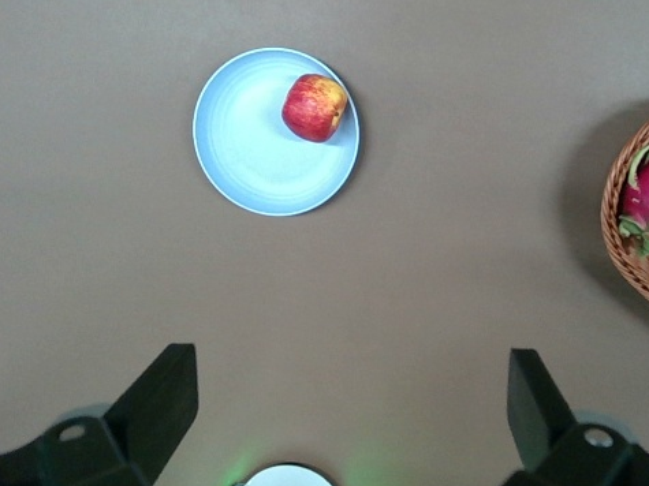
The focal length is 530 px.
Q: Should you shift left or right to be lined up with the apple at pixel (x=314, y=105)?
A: Left.
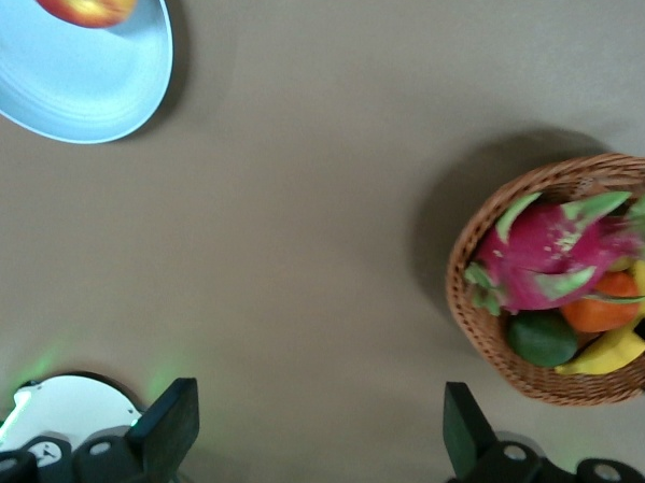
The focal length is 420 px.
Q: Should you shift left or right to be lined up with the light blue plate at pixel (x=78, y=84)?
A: Left.
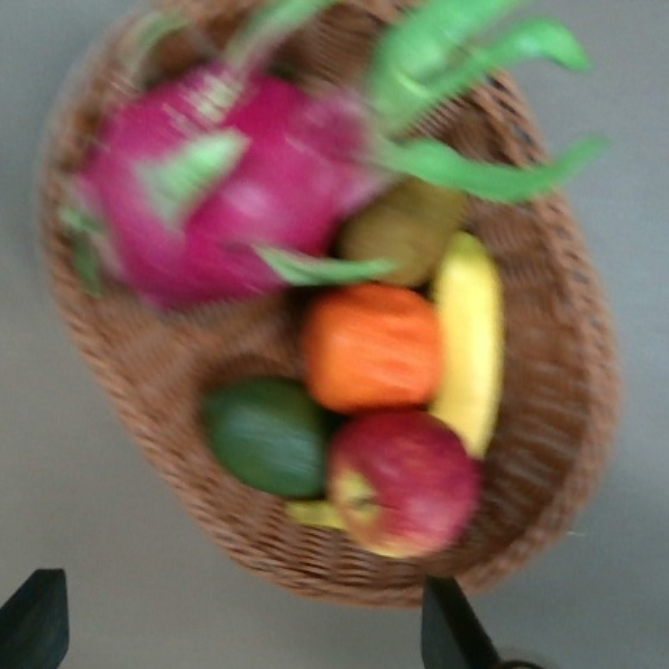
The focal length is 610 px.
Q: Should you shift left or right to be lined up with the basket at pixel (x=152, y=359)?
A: Left.
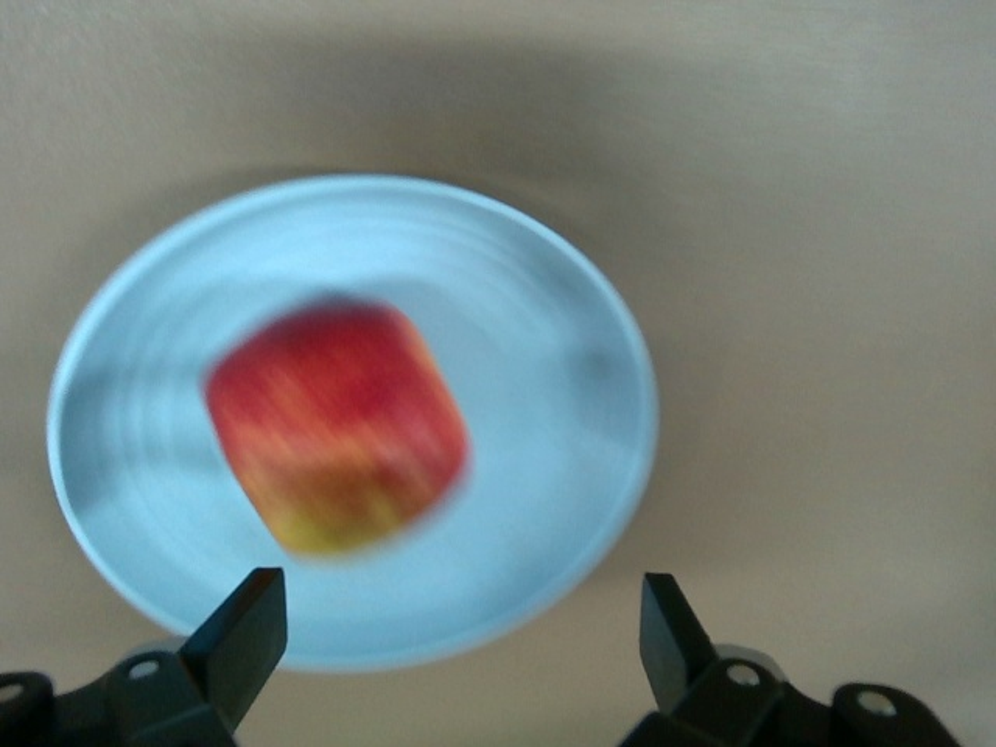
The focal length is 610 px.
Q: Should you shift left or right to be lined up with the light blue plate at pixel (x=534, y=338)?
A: Right.
